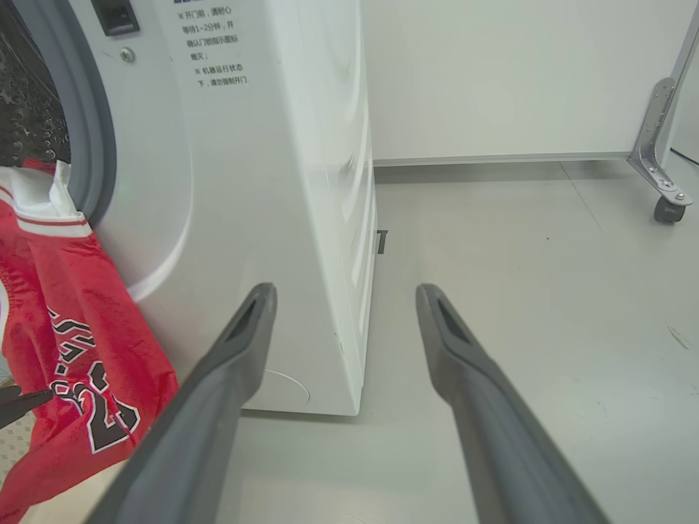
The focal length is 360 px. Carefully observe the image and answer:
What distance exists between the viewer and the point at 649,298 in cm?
55.3

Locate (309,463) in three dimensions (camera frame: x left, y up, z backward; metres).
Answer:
(0.050, -0.243, -0.408)

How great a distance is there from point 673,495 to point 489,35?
0.723m

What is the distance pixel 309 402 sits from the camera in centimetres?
41.3

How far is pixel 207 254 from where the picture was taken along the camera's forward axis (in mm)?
277

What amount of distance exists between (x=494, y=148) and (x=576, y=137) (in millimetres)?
159

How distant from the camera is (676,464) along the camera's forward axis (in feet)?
1.207

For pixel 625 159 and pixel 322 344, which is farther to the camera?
pixel 625 159

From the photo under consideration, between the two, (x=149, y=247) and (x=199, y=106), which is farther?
(x=149, y=247)

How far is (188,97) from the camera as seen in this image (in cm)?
20.4

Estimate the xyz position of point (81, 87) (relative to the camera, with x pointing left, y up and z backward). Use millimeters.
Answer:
(168, 110, -218)

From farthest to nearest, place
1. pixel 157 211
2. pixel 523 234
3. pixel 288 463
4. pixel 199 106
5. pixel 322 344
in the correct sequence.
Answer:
pixel 523 234 > pixel 288 463 > pixel 322 344 > pixel 157 211 > pixel 199 106

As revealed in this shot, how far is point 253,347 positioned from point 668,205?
850mm

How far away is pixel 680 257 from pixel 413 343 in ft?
1.591

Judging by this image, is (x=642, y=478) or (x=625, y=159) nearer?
(x=642, y=478)

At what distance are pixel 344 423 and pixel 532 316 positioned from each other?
330 mm

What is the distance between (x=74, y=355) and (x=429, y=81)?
729mm

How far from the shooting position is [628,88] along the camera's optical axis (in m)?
0.702

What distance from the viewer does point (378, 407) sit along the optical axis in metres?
0.457

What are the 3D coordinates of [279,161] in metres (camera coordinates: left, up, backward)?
(0.044, 0.062, -0.226)

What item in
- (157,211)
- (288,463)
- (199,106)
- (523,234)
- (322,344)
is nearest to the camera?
(199,106)

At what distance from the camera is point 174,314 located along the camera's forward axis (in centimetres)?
32.7

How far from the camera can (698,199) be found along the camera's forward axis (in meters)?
0.737
